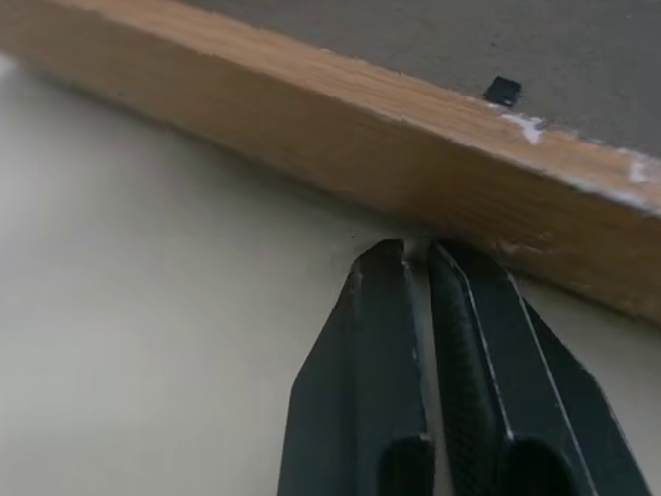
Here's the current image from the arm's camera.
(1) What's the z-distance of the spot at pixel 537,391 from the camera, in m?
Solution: 0.062m from the camera.
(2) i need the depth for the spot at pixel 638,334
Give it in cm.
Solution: Somewhere near 9.3cm.
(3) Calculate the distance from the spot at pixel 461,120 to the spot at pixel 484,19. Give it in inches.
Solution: It comes to 1.4in.
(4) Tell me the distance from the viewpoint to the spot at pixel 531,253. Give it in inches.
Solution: The depth is 3.3in.
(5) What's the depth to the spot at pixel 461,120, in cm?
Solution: Its depth is about 7.8cm.
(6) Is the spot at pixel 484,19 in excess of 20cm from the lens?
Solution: nope
